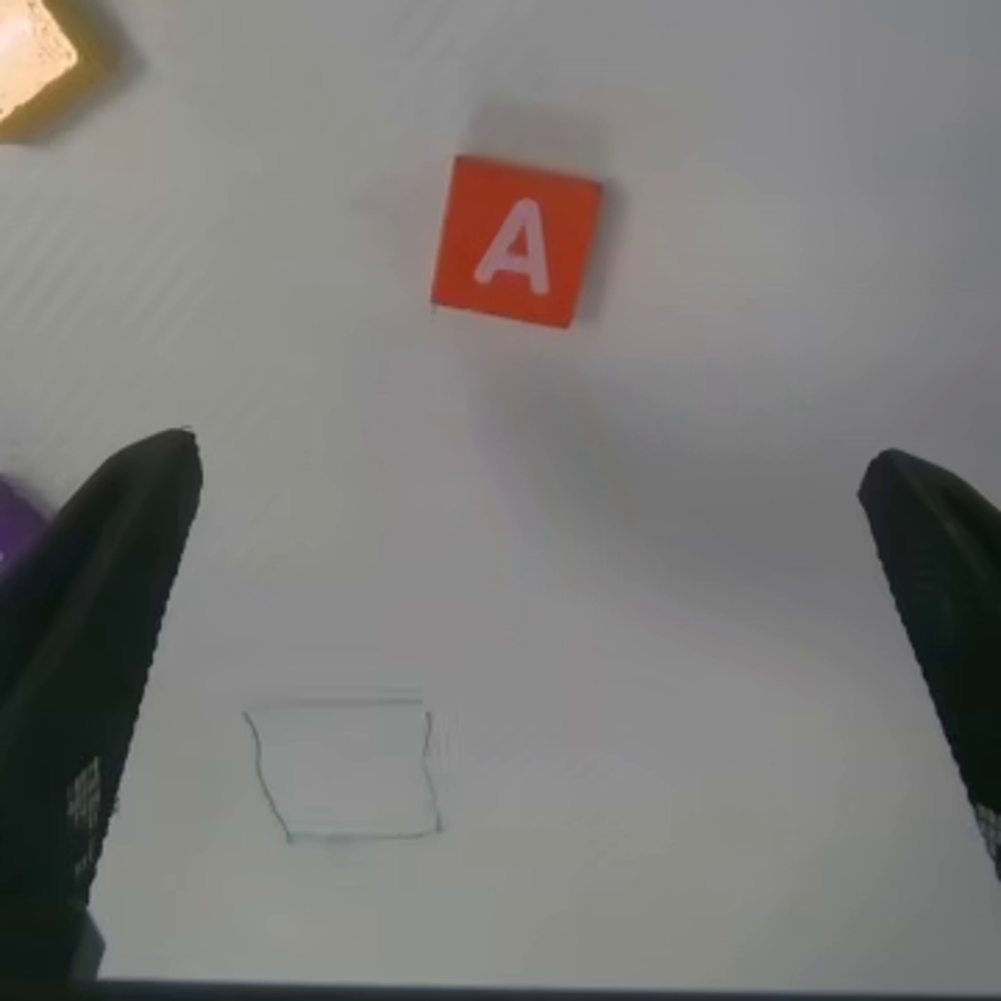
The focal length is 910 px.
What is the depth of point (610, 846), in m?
0.262
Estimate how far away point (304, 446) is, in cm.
21.7
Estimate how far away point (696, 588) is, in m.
0.230
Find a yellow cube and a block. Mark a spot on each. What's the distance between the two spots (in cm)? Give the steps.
Yellow cube: pixel (6, 51), depth ≈ 17.0 cm
Block: pixel (518, 218), depth ≈ 18.1 cm
Offset across the image ≈ 10.2 cm
Depth offset = 18.1 - 17.0 = 1.1 cm
Distance = √(offset across the image² + depth offset²) = √(10.2² + 1.1²) = 10.3 cm
